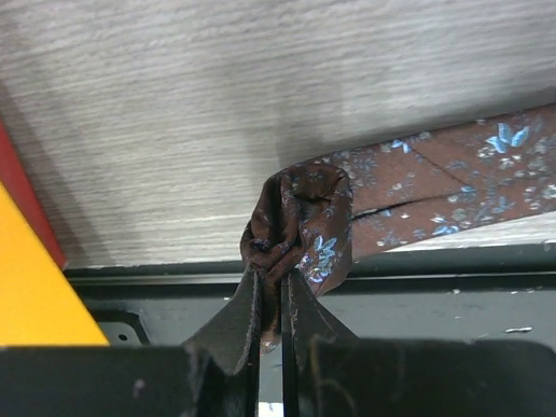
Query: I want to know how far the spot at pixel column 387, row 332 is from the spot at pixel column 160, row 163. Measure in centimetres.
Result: 16.1 cm
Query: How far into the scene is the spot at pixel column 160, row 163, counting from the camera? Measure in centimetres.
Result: 20.5 cm
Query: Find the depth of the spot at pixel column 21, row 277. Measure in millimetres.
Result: 185 mm
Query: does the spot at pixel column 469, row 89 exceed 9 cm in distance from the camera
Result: yep
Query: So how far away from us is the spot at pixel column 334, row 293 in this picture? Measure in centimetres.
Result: 24.0 cm
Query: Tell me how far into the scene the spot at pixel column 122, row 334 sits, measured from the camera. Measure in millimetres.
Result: 275 mm
